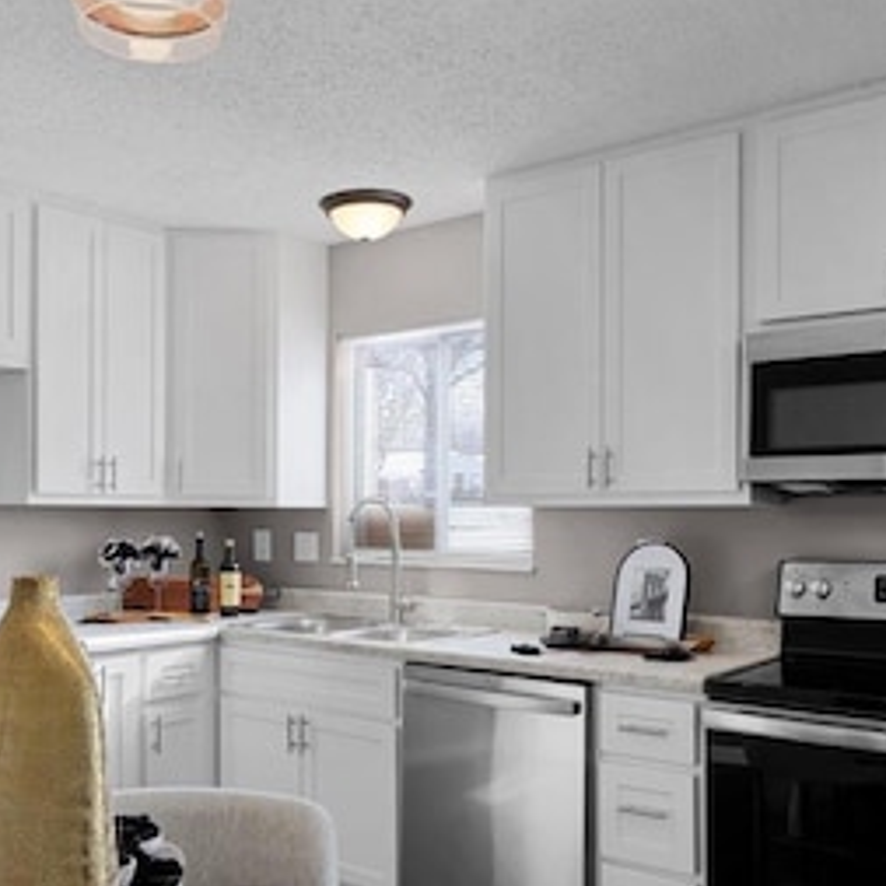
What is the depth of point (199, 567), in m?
4.48
